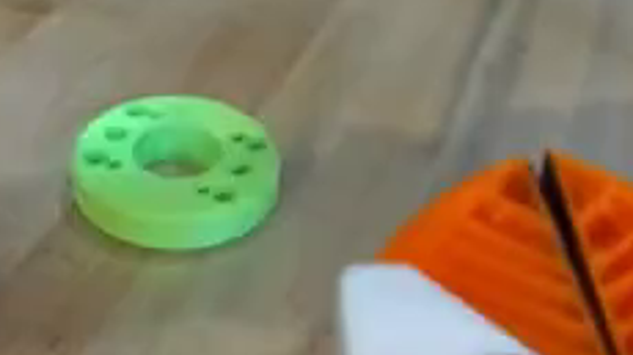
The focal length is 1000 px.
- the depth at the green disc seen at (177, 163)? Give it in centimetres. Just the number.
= 44.8
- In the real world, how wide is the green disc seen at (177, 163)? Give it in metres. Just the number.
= 0.086
